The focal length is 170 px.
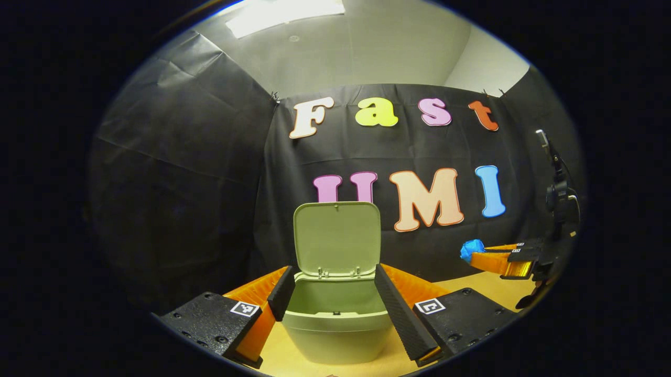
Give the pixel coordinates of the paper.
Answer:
[472,248]

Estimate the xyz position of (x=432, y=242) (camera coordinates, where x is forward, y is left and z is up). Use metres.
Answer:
(0.624, -0.433, -0.260)

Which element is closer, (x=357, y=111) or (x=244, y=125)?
(x=244, y=125)

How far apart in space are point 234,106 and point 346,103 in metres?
0.61

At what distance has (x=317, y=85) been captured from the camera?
1821mm

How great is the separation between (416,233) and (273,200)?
73.3 cm

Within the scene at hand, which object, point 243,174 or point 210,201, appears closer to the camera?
point 210,201

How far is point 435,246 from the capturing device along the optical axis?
24.26 inches

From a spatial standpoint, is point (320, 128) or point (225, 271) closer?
point (225, 271)

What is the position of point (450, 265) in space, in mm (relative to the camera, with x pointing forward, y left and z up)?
(577, -542, -398)

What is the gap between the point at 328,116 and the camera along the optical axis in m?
0.86

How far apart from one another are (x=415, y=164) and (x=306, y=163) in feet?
1.77

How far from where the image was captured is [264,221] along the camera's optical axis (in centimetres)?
82.5

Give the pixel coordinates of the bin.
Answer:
(338, 324)

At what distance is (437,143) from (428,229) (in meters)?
0.47

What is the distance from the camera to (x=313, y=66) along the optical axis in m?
1.50

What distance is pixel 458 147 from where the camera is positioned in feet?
2.15

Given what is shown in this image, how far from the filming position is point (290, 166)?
86.5 cm

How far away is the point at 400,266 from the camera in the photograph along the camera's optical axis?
0.64 metres
